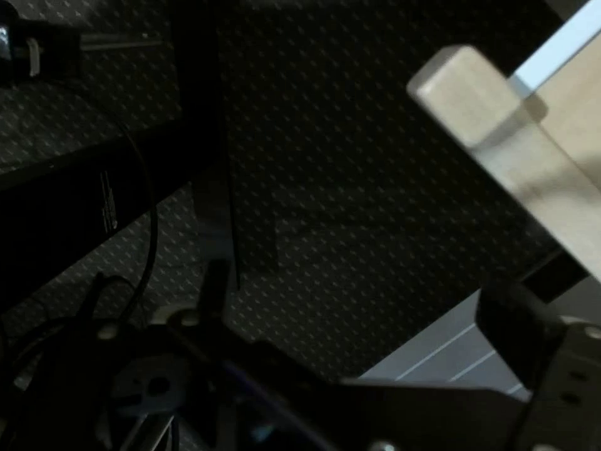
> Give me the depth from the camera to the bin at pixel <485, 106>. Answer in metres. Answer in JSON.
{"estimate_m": 0.138}
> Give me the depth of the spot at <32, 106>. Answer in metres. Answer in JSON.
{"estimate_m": 0.892}
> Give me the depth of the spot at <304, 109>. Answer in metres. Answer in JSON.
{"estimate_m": 0.859}
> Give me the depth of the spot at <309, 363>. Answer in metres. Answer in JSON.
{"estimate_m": 1.081}
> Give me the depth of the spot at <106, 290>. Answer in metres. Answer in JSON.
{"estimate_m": 1.042}
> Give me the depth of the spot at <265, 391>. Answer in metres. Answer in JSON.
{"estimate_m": 0.083}
